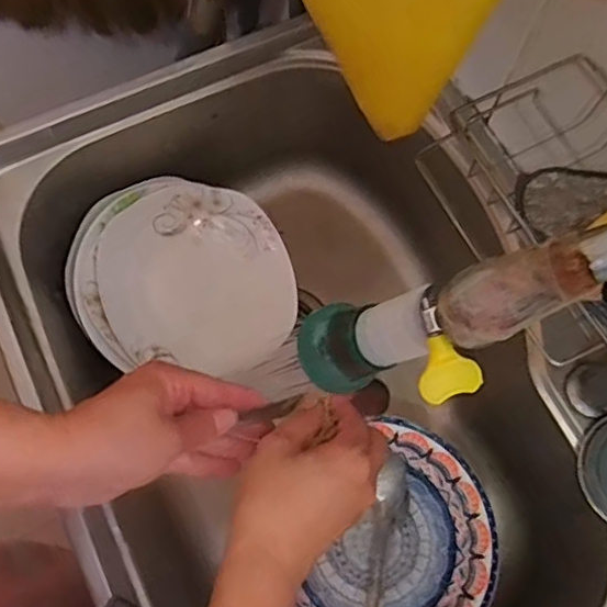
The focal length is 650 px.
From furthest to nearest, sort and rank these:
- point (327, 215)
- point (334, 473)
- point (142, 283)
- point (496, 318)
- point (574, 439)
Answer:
point (327, 215) > point (142, 283) > point (574, 439) > point (334, 473) > point (496, 318)

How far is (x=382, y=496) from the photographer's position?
613mm

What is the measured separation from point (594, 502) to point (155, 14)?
84.0 centimetres

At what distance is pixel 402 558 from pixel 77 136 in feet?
1.552

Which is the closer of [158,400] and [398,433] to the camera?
[158,400]

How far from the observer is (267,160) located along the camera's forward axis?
69.8cm

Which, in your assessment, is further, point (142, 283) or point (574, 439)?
point (142, 283)

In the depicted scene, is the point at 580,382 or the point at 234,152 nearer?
the point at 580,382

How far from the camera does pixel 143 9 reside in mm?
919

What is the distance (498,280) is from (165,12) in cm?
86.0

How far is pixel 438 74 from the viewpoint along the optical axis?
0.315m

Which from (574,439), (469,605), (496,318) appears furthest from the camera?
(469,605)

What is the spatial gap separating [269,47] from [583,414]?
40.5cm

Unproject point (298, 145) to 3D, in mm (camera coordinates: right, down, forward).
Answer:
(-6, -171, 696)

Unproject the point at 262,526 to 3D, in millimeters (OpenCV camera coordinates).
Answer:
(-21, 117, 344)

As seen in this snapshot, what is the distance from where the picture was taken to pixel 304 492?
0.358 meters

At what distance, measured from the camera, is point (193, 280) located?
24.58 inches

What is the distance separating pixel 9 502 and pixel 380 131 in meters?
0.273

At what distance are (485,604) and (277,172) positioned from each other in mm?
467

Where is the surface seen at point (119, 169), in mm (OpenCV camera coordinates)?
(-172, -125, 600)

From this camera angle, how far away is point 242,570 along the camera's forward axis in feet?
1.082

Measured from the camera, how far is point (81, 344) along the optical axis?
581mm

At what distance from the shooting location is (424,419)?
0.672 m
